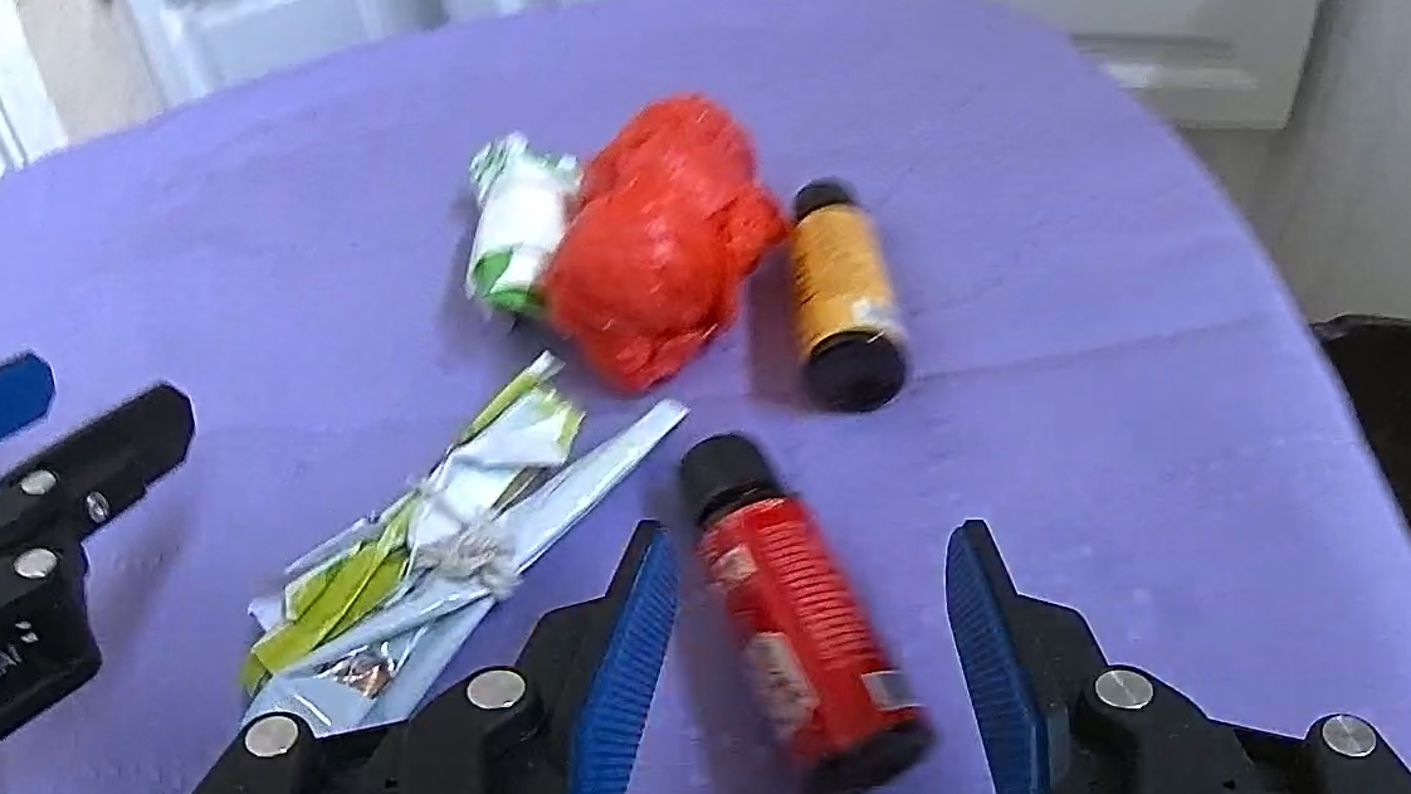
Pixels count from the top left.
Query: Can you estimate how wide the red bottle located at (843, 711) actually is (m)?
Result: 0.019
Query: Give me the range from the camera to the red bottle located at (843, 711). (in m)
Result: 0.106
